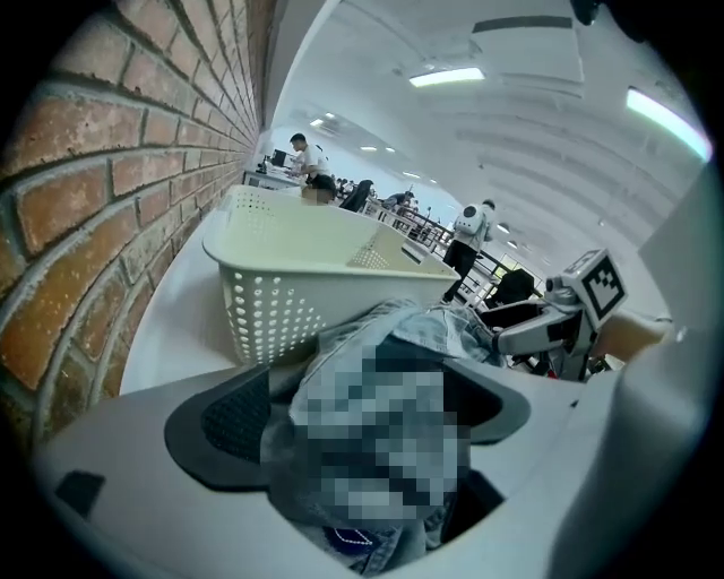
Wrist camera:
between the surface at [492, 218] and the surface at [290, 282] which is further from camera
Use a full sentence.
Given the surface at [492, 218] and the surface at [290, 282], the farther one from the lens is the surface at [492, 218].
please estimate depth for the surface at [246, 274]
Give it in cm. Use a full sentence.
The camera sees the surface at [246, 274] at a depth of 9.1 centimetres.
Depth estimate for the surface at [265, 208], please. Give it in cm. Use a full sentence.
The camera is separated from the surface at [265, 208] by 27.3 centimetres.
From the camera, how far is the surface at [423, 259]? Give it in cm. Use a full sentence.
The camera sees the surface at [423, 259] at a depth of 35.1 centimetres.
Guess how far the surface at [302, 189] is from the lens. Give it in cm. Use a full sentence.
Looking through the camera, the surface at [302, 189] is about 111.7 centimetres away.
From the camera, how far is the surface at [328, 166]? Give it in cm. Use a full sentence.
From where the picture was taken, the surface at [328, 166] is about 216.8 centimetres away.
